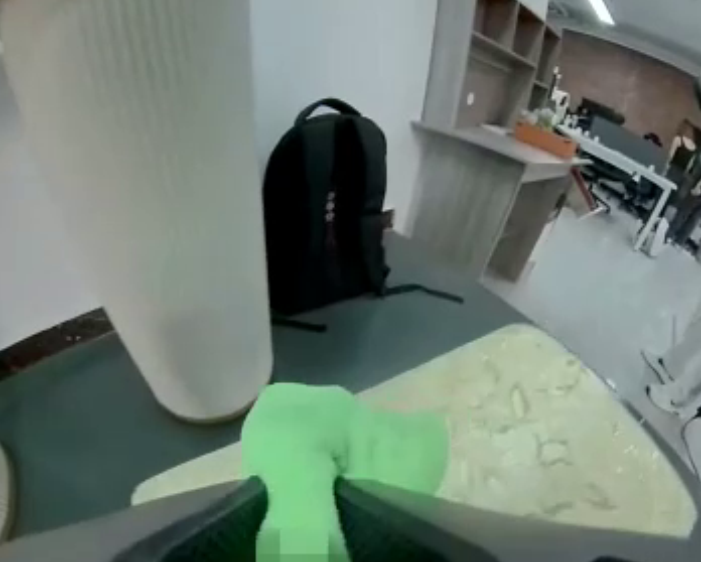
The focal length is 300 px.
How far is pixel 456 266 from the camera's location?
3.713 feet

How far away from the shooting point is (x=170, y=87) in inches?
9.01

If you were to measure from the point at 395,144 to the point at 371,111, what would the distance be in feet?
0.600

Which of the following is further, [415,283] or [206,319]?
[415,283]

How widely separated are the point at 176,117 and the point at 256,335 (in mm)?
369

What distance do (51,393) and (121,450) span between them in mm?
278

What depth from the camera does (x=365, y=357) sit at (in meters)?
0.734

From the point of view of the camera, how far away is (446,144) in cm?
109.6

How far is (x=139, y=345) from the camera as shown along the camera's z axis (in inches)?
14.65

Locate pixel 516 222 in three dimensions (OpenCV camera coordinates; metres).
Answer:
(0.859, -0.317, 1.545)

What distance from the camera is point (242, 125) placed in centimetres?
33.4

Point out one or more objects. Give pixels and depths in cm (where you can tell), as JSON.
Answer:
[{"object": "white fluted column", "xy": [148, 164], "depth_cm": 25.0}, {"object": "black backpack", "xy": [329, 212]}]

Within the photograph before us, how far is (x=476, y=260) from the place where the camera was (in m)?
1.147

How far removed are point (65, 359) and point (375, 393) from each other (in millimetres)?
860

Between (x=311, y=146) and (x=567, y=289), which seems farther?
(x=567, y=289)

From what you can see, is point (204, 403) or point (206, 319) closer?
point (206, 319)

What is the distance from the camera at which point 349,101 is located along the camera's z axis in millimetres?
853

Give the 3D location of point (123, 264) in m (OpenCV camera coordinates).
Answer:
(-0.255, -0.028, 0.290)
